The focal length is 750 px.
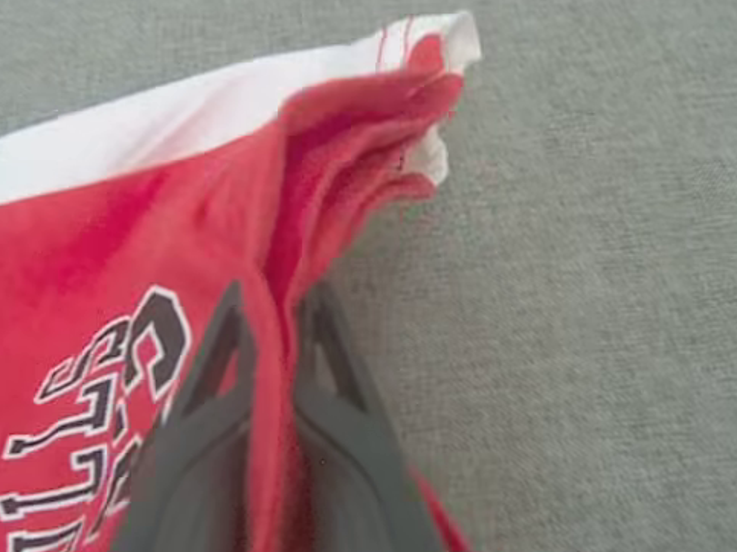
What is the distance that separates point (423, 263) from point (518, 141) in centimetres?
4.5

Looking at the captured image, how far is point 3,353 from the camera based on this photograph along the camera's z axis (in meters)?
0.179

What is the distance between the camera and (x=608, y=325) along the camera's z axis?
175 mm

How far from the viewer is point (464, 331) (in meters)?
0.177

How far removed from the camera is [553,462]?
162 mm

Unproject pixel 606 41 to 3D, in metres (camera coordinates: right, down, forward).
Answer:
(0.068, -0.067, 0.218)

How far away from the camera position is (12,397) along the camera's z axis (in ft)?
0.567

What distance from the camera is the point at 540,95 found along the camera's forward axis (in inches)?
8.27

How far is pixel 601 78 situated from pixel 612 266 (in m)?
0.060

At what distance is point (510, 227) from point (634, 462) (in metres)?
0.063

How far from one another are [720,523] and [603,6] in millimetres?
148

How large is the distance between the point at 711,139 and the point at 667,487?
0.302ft

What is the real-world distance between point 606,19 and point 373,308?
0.115 metres

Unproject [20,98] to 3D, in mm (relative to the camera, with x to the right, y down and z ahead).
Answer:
(-110, -57, 227)

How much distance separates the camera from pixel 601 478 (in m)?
0.160

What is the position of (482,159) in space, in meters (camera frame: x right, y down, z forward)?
(0.031, -0.031, 0.201)

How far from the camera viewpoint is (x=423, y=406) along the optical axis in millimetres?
170

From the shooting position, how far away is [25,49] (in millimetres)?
239
